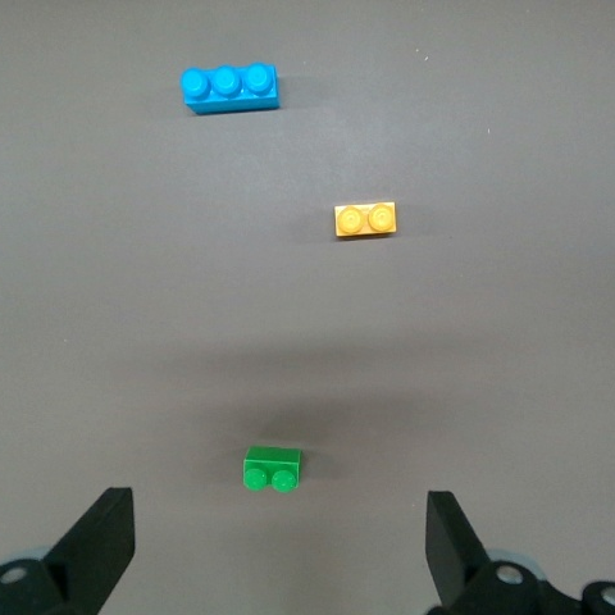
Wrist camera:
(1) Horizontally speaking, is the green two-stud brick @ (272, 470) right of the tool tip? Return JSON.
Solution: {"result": false}
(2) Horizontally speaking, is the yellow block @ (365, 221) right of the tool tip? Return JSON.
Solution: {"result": true}
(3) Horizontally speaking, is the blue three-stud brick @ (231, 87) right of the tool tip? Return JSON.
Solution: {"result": false}
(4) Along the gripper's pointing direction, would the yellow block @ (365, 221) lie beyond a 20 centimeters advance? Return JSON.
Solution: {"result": true}
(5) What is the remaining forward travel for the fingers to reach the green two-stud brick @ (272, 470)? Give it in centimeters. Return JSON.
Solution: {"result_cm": 39.4}
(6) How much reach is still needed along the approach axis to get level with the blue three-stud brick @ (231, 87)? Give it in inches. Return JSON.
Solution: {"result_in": 13.7}
